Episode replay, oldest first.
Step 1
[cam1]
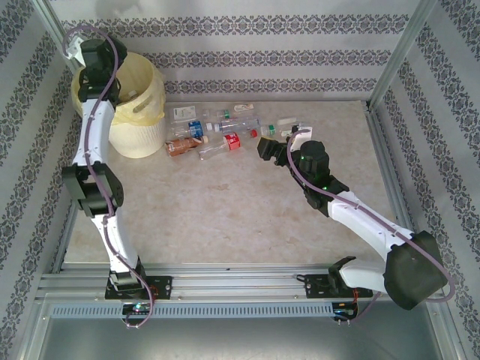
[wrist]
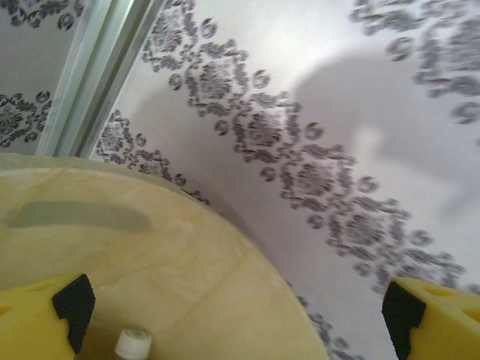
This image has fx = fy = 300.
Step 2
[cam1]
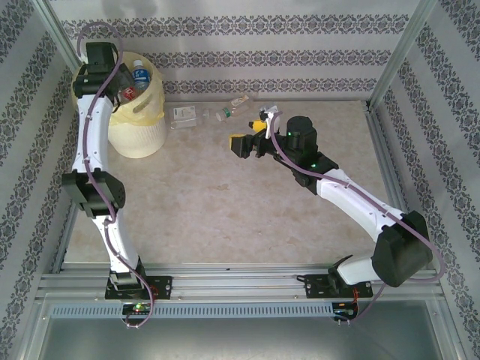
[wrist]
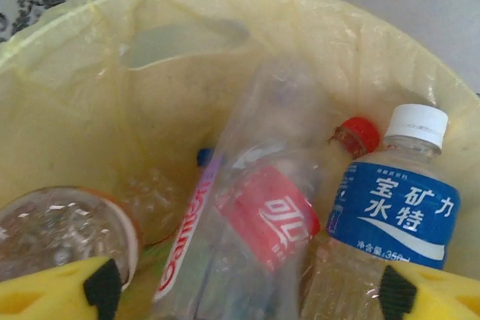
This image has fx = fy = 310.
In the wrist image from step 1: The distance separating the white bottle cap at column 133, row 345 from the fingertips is 23 cm.
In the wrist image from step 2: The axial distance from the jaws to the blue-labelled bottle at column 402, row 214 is 6 cm.
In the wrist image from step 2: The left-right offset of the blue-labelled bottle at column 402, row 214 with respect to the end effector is 8 cm to the right.
